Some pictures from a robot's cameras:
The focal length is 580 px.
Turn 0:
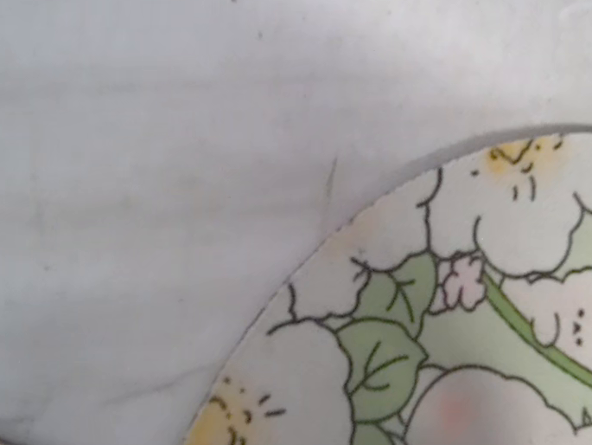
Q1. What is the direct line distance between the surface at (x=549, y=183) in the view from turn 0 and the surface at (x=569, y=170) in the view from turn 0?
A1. roughly 5mm

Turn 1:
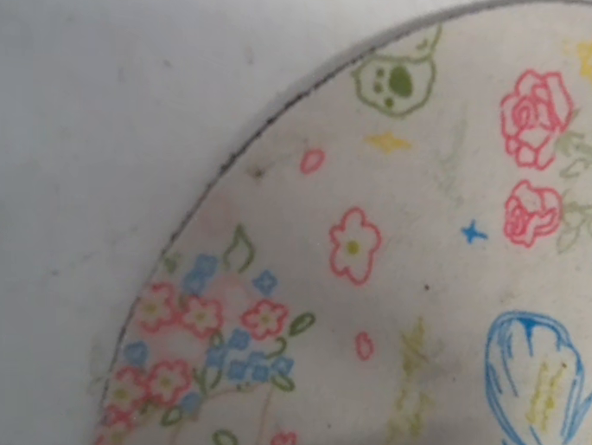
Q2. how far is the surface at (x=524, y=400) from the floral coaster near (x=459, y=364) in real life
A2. It's about 19mm.

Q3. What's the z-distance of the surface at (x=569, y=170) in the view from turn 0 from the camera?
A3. Looks like 109mm.

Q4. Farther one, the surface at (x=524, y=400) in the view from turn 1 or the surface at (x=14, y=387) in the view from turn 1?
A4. the surface at (x=524, y=400) in the view from turn 1

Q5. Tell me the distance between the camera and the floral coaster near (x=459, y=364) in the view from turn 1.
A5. The camera is 106mm from the floral coaster near (x=459, y=364) in the view from turn 1.

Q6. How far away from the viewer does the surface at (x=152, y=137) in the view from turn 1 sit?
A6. It's 88mm away.

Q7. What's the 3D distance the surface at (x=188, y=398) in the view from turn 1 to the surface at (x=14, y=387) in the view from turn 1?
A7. Just about 24mm.

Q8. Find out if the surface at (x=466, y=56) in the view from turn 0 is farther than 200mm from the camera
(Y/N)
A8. N

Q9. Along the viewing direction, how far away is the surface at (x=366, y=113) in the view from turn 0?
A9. Its depth is about 104mm.

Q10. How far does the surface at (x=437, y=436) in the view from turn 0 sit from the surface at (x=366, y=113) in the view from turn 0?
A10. The distance is about 56mm.

